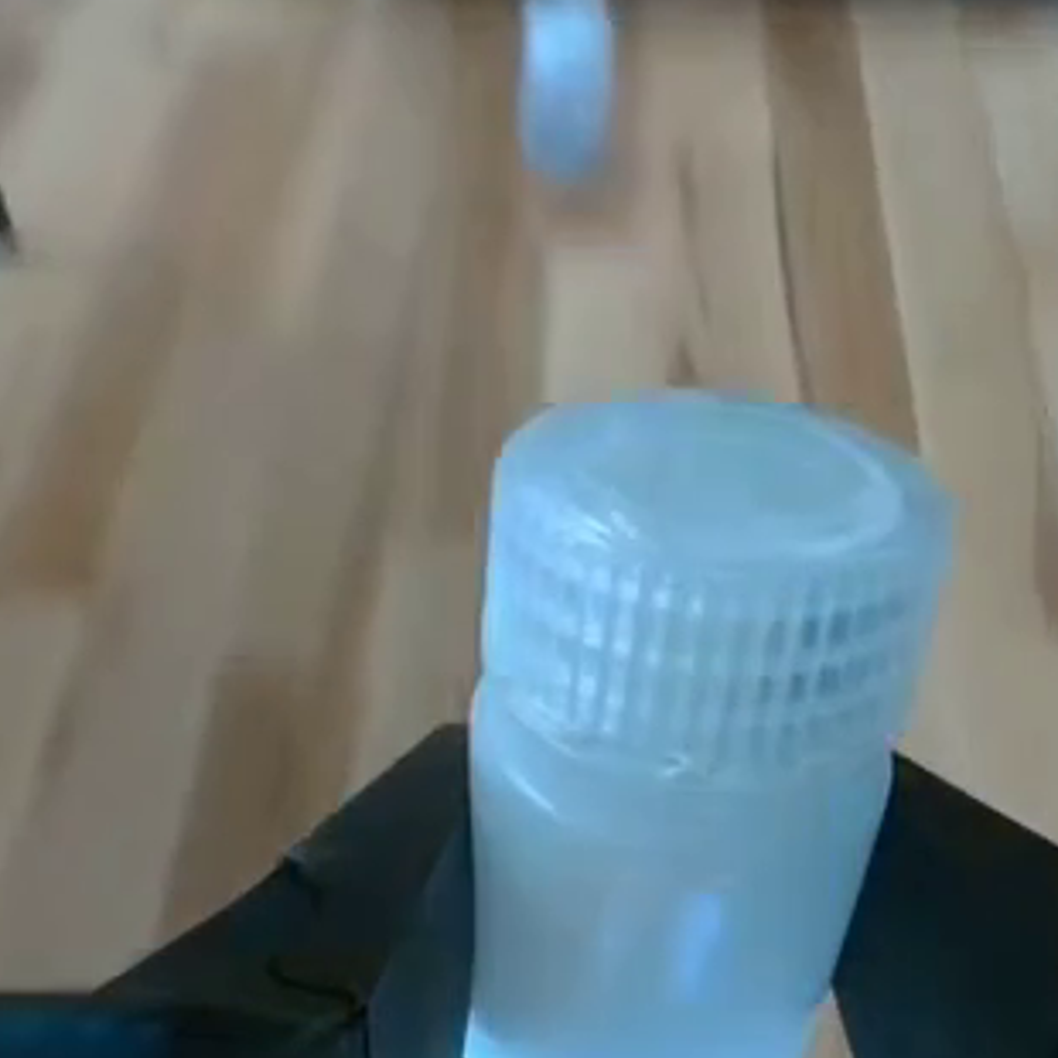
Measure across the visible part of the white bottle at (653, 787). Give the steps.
True size ≈ 3.1 cm
Endpoints: (473, 769), (881, 810)
Size in pixels = √((881 - 473)² + (810 - 769)²) = 410 px
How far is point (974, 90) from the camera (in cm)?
48.3
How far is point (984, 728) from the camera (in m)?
0.323
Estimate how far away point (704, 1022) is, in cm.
8.7
